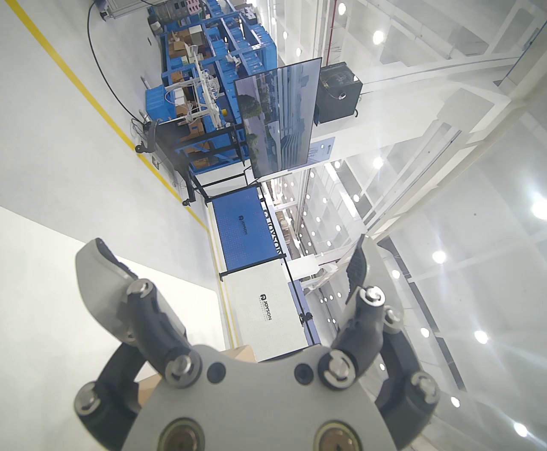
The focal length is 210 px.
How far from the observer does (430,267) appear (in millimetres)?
4388

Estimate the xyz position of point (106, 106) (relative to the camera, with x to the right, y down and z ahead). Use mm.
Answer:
(-1256, -1000, 1575)

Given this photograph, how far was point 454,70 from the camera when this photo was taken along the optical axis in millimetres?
3064

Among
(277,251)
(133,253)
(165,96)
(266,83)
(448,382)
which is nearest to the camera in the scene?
(133,253)

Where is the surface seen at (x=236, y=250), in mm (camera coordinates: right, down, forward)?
(-432, 376, 3627)

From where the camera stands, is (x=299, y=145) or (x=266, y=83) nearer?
(x=266, y=83)

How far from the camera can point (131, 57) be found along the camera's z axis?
233.4cm

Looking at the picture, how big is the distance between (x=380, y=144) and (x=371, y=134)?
407 millimetres

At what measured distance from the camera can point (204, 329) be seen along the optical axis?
0.673 meters

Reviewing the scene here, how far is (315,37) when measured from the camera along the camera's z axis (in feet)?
13.273

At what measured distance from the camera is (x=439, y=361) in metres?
4.148

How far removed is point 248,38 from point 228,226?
3.990 meters

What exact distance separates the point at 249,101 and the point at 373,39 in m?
3.510

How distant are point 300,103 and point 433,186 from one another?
11.477 ft

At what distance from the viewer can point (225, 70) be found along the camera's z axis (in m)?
3.684

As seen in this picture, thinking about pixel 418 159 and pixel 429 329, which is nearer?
pixel 418 159

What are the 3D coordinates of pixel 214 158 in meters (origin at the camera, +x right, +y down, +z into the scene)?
(-0.729, -1.098, 3.151)

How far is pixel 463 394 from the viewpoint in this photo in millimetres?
3662

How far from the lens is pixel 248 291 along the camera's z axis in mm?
3332

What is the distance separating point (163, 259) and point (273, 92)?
194.1 cm

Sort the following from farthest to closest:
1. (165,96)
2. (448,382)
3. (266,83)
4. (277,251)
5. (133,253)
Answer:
(448,382) → (277,251) → (165,96) → (266,83) → (133,253)

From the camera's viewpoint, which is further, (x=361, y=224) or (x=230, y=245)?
(x=361, y=224)

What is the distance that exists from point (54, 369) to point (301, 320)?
10.666 ft
